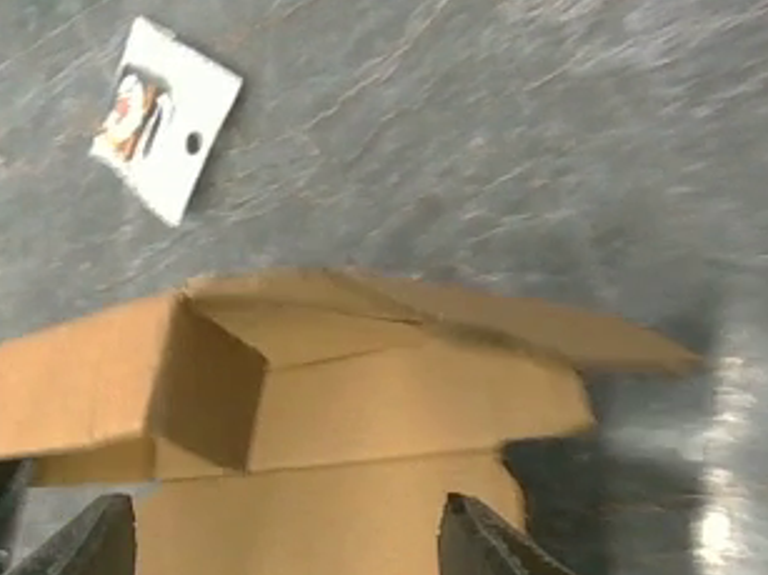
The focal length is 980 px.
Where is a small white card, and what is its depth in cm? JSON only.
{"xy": [171, 91], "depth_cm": 32.1}
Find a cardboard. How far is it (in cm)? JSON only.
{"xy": [311, 408], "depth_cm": 25.1}
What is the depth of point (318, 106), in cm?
28.5
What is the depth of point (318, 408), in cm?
24.9
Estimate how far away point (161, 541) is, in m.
0.303
